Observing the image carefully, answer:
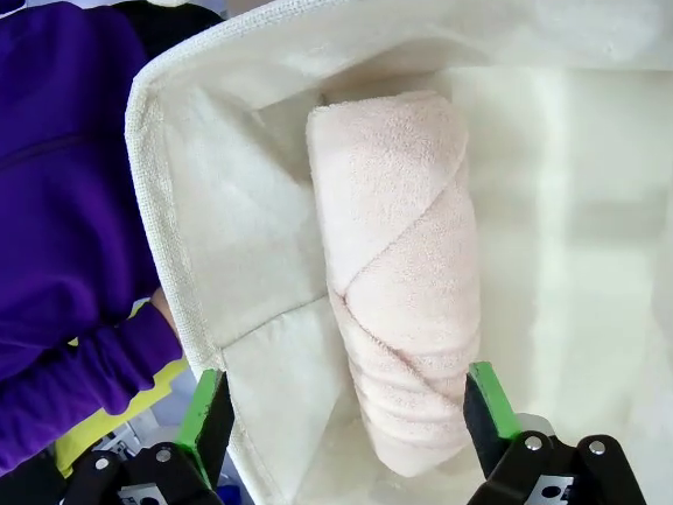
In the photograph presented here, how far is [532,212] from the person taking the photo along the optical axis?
8.12 inches

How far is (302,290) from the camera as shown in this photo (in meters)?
0.24

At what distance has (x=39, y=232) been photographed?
0.31m

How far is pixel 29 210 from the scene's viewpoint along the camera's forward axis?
0.984ft

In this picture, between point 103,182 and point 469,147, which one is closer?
point 469,147

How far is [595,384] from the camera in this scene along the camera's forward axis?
217 millimetres

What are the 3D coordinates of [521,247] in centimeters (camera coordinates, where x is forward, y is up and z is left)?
(21.7, 0.3, -10.2)

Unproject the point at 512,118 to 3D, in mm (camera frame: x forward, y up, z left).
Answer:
(194, 68, -89)

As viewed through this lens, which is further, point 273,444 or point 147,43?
point 147,43

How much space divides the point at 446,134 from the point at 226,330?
0.14m

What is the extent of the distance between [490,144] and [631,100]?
0.258 ft

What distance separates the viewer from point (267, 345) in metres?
0.22

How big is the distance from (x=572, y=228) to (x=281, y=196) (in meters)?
0.15

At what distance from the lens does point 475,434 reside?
11.9 cm

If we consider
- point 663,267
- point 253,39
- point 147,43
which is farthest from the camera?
point 147,43

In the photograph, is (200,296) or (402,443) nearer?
(200,296)

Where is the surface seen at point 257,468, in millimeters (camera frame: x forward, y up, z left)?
(226, -128, 48)

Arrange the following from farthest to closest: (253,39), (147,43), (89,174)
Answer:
(147,43)
(89,174)
(253,39)

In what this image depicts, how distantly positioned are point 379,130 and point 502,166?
77 mm

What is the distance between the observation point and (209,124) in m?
0.17

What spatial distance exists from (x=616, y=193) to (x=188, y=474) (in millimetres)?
212

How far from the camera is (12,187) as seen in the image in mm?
285

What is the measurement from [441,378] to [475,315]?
0.122 ft
